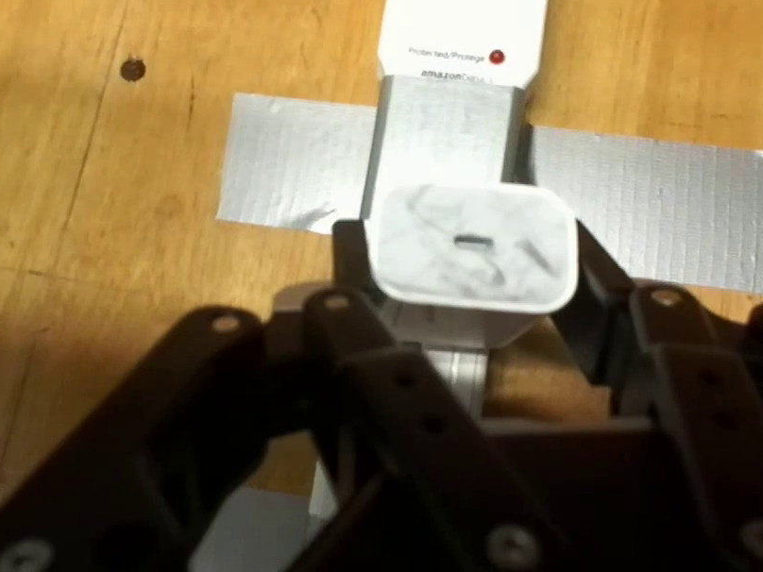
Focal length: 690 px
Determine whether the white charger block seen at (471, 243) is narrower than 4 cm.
yes
